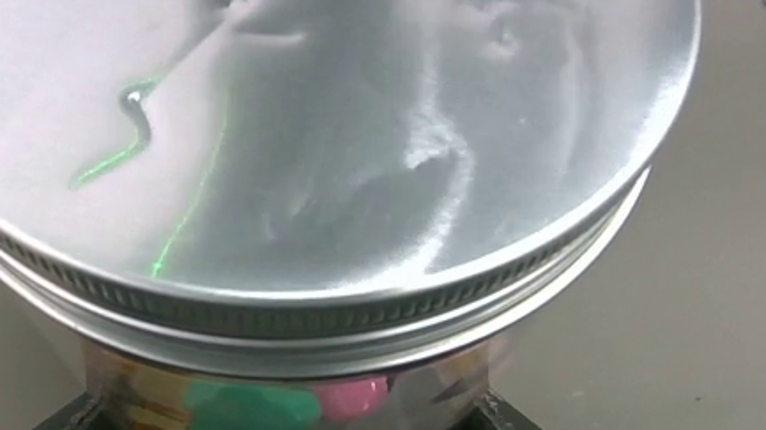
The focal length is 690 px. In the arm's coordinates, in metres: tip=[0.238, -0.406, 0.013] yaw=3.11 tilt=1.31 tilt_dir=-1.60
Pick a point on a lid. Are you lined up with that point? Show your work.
Lid: pixel (329, 124)
Spot straight below the gripper: (289, 399)
Error right in the picture ≈ 0.009 m
Error up in the picture ≈ -0.006 m (as if seen from straight overhead; perspective puts the point's pixel above the landing spot)
Picture right, in the arm's axes = (cos(yaw), sin(yaw)) = (cos(3.11), sin(3.11)) = (-1.000, 0.032)
Picture up, in the arm's axes = (-sin(yaw), cos(yaw)) = (-0.032, -1.000)
Move = error right × picture right + error up × picture up = 0.009 × (-1.000, 0.032) + (-0.006) × (-0.032, -1.000) = (-0.009, 0.006) m
Goal = tip + move = (0.238, -0.406) + (-0.009, 0.006) = (0.229, -0.400) m
Distance to move = √((-0.009)² + 0.006²) = 0.011 m
Lined up (within 0.02 m)? 0.011 < 0.02, so yes
